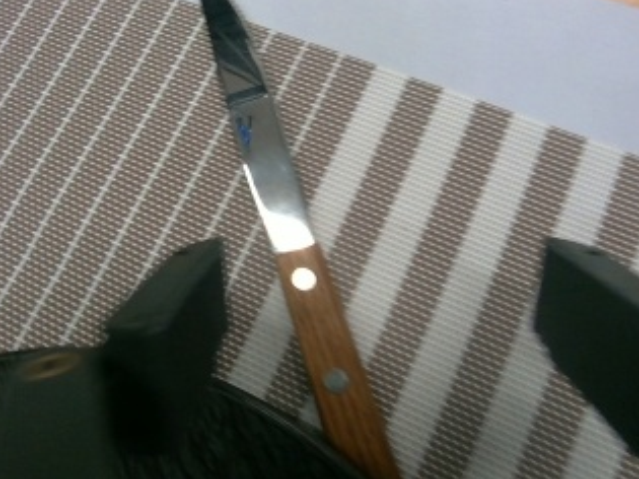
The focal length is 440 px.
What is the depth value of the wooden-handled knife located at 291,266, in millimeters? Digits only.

125

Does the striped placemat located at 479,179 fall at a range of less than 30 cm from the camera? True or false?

true

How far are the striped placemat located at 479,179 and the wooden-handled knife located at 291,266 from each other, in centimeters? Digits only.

6.1

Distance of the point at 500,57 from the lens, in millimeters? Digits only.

136

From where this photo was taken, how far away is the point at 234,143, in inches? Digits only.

5.5

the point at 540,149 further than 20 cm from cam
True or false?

false

